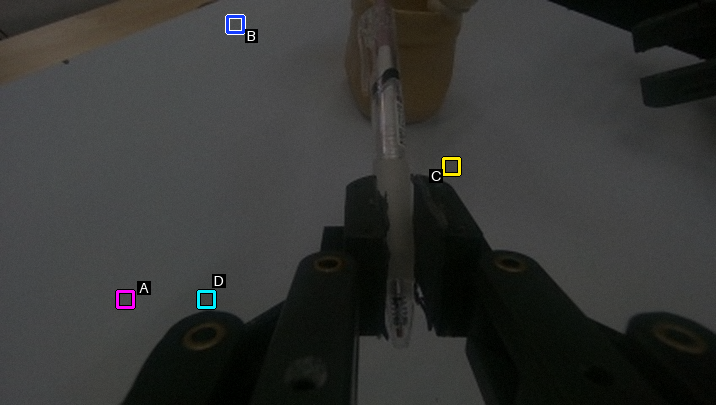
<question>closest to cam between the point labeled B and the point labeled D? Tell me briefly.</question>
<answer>The point labeled D, by the look of it.</answer>
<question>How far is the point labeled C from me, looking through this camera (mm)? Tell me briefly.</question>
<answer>Looks like 247 millimetres.</answer>
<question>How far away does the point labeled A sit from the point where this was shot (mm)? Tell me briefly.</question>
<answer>Close to 179 millimetres.</answer>
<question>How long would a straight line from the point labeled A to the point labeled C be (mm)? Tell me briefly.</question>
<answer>Around 203 millimetres, point to point.</answer>
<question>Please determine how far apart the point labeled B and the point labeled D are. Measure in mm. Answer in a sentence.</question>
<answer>That's roughly 260 millimetres.</answer>
